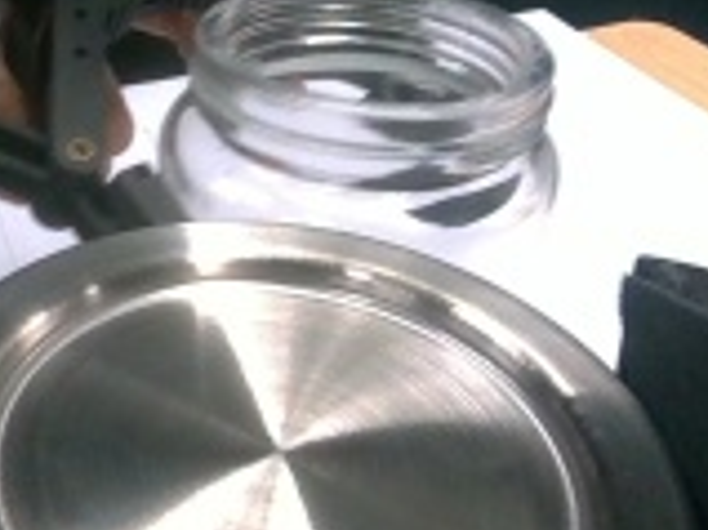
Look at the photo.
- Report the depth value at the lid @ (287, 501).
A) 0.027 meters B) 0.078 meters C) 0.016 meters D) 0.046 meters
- B
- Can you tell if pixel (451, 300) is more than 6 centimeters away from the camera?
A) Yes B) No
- A
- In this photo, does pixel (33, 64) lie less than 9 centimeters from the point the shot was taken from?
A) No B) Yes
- A
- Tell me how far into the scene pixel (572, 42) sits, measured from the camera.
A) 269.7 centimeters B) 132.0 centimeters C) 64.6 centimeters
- C
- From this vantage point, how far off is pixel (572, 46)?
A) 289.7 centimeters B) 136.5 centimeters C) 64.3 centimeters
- C
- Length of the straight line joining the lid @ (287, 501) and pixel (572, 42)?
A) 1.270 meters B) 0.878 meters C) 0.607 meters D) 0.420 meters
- C
